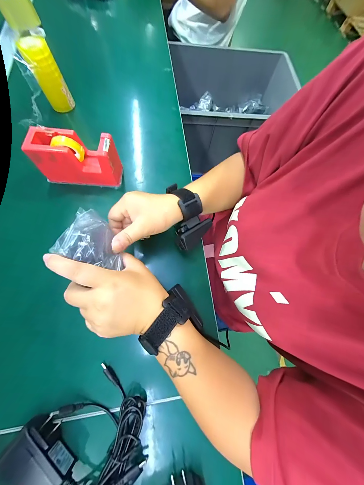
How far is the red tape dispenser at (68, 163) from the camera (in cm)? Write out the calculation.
Edge pixels: (22, 151), (120, 160)
Real size ≈ 17.2 cm
Apparent size = √((120 − 22)² + (160 − 151)²) = 98 px
Focal length ≈ 180 px
Depth = focal length × real size ÷ apparent size = 180 × 17.2 ÷ 98 = 31.6 cm
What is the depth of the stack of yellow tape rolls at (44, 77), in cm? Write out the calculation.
Edge pixels: (27, 35), (64, 113)
Real size ≈ 17.4 cm
Apparent size = √((64 − 27)² + (113 − 35)²) = 86 px
Depth = focal length × real size ÷ apparent size = 180 × 17.4 ÷ 86 = 36.4 cm
